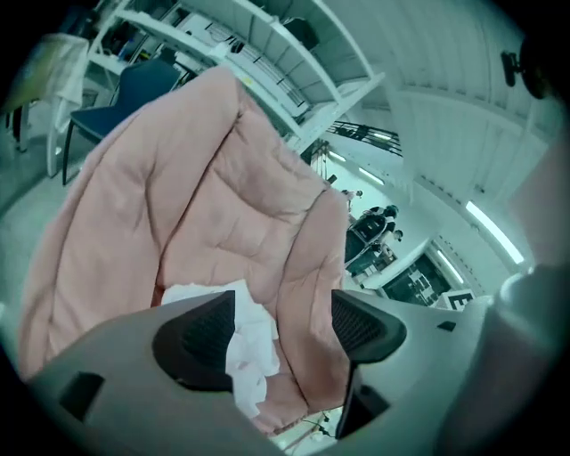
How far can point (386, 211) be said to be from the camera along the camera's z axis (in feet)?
4.553

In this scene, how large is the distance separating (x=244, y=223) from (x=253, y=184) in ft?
0.342

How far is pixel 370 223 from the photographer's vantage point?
144.2cm

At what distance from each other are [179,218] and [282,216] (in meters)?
0.273

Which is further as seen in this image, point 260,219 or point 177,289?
point 260,219

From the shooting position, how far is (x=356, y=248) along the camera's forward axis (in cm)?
138.3

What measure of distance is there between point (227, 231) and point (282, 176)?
7.92 inches

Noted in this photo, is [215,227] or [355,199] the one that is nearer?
[215,227]

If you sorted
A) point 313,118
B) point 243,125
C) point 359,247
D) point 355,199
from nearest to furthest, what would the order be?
point 243,125 < point 313,118 < point 359,247 < point 355,199

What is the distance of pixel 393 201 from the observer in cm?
308.6

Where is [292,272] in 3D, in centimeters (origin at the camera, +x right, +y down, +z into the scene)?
(2.4, 15.2, 42.0)

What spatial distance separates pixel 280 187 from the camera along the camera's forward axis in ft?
1.168

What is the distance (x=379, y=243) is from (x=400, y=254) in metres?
2.096

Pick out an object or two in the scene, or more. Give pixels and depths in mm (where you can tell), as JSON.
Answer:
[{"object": "chair", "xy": [223, 195], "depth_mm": 292}, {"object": "cloth", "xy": [251, 343]}]

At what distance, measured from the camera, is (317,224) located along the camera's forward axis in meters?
0.447

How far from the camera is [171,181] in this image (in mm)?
173

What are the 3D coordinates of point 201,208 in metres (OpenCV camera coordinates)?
(-0.181, -0.038, 0.263)

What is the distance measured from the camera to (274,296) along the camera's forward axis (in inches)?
15.89
